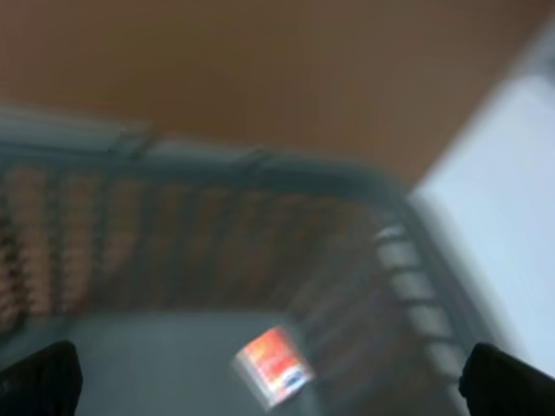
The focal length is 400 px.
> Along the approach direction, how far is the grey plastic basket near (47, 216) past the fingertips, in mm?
I'd say 222 millimetres.
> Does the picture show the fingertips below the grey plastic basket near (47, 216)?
Yes.
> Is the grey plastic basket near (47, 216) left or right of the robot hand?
The answer is left.
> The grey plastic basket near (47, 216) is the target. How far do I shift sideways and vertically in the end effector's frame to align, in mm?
You'd move 179 millimetres left and 65 millimetres down.
